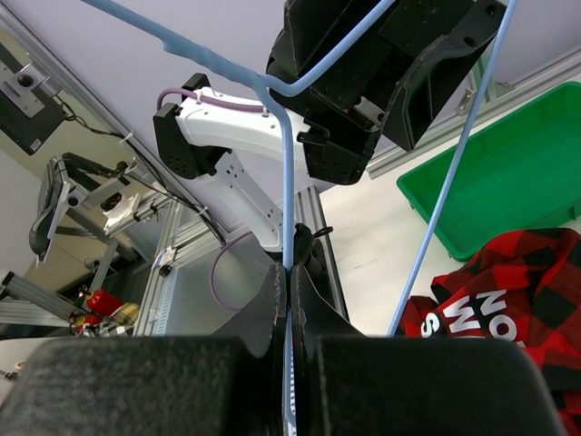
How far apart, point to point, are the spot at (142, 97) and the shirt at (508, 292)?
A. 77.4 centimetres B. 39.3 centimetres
A. 77.4 centimetres

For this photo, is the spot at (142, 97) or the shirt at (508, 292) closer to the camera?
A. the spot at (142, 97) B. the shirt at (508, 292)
B. the shirt at (508, 292)

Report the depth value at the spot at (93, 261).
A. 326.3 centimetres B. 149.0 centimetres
A. 326.3 centimetres

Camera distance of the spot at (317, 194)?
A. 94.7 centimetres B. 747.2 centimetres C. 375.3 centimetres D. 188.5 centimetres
A. 94.7 centimetres

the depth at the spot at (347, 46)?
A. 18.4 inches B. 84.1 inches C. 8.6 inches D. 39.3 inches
C. 8.6 inches

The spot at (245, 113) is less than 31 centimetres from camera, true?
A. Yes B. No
B. No

